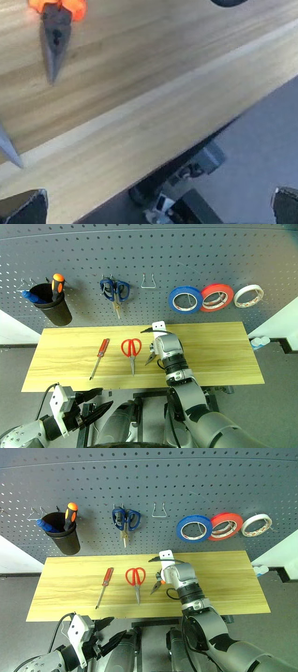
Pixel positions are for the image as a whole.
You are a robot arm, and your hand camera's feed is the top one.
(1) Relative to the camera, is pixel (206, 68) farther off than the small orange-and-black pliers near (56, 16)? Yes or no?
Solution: Yes
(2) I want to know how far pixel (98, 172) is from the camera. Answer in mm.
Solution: 284 mm
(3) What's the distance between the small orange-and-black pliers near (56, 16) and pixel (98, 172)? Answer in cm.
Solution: 12.2 cm
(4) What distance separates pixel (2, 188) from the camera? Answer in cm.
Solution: 25.1 cm
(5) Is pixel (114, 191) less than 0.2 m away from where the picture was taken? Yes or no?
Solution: No
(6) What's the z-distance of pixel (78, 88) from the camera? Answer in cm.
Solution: 31.6 cm
